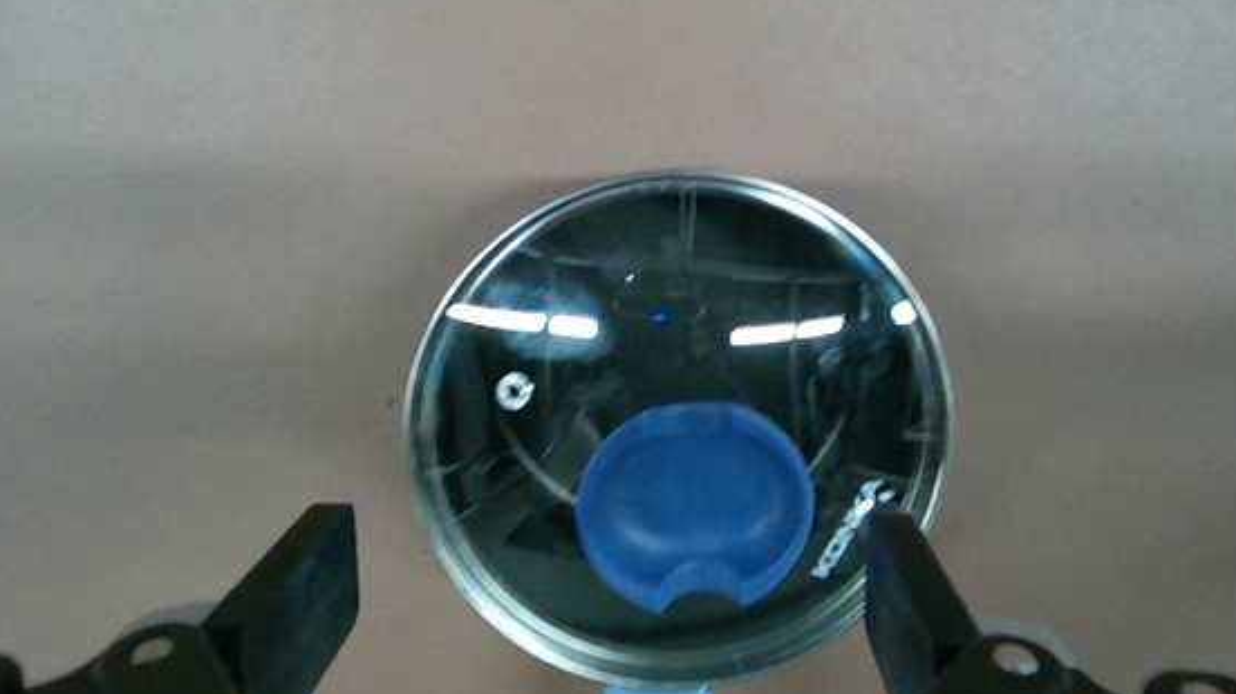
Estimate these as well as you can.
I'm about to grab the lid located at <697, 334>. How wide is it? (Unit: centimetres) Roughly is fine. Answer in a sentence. The true width of the lid located at <697, 334> is 17 centimetres.
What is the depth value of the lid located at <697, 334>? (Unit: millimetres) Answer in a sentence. Seen from the camera, the lid located at <697, 334> lies at a depth of 267 millimetres.
